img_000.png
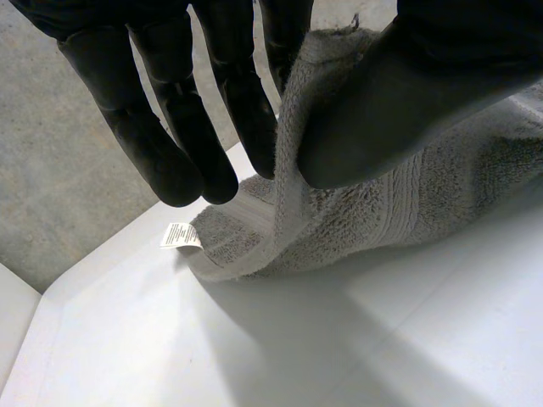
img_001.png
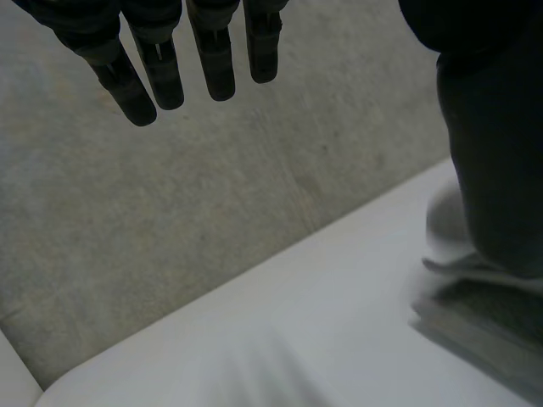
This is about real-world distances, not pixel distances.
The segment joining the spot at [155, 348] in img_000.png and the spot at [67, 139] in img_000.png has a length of 44 centimeters.
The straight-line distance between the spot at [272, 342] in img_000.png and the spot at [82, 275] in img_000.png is 44 centimeters.
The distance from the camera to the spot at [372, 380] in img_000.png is 16 centimeters.
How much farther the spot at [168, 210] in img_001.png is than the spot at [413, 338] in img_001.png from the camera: 32 centimeters.
